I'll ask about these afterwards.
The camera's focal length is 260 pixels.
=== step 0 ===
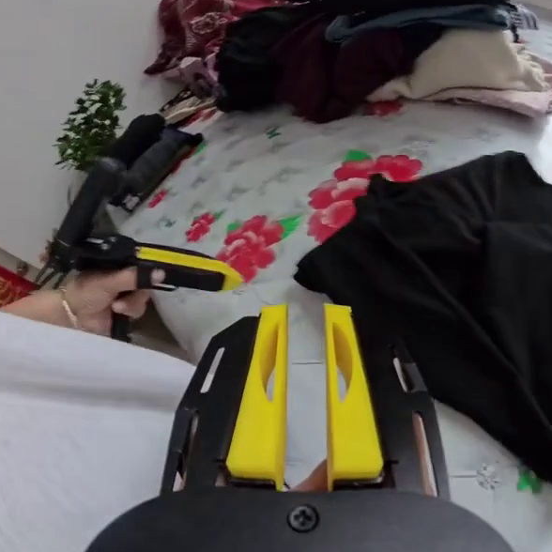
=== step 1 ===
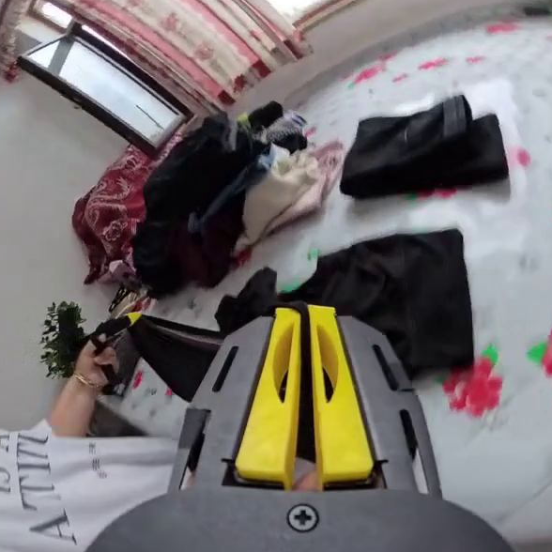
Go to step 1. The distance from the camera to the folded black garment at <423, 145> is 20.9in.
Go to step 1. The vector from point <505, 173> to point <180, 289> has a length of 50.2in.
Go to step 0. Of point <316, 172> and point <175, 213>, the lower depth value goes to point <316, 172>.
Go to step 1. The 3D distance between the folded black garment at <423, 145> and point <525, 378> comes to 21.1in.
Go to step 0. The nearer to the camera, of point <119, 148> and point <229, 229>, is point <229, 229>.
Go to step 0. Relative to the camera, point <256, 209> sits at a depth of 20.6in.
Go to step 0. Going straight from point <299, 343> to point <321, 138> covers 18.3in.
